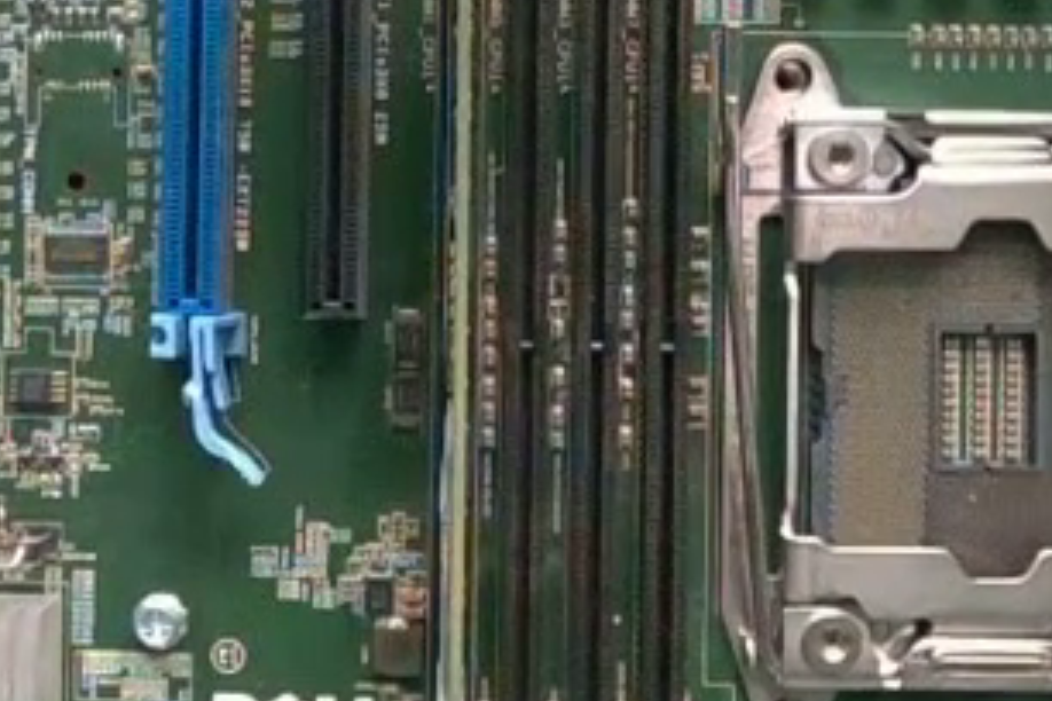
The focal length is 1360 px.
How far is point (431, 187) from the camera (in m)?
0.207
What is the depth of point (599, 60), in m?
0.205
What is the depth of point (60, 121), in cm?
20.9
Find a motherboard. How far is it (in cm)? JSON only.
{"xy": [579, 94], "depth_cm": 20.5}
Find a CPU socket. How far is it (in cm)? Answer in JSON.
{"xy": [984, 458], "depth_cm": 20.0}
